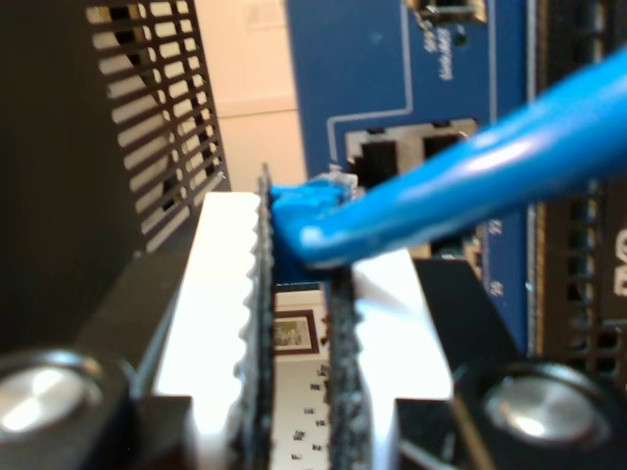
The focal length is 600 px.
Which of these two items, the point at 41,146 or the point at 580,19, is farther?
the point at 41,146

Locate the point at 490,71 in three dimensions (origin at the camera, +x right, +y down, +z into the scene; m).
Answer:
(0.033, -0.032, 0.118)

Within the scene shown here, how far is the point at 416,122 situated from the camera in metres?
0.124

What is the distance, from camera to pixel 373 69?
0.393 ft

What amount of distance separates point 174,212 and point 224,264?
37.7 cm

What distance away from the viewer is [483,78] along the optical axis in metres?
0.119

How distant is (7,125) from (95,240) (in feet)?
0.279

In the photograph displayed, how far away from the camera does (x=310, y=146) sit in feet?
0.418

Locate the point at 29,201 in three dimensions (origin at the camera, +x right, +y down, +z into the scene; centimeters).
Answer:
(-14.1, -1.5, 29.2)

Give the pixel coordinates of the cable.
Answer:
(441, 196)

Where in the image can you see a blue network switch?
(392, 79)

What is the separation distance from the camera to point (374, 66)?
0.393 ft

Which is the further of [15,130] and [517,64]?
[15,130]

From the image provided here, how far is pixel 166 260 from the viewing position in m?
0.093

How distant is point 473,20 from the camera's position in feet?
0.375

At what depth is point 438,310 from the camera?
0.275ft

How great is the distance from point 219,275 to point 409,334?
0.029 metres

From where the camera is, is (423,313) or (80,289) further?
(80,289)
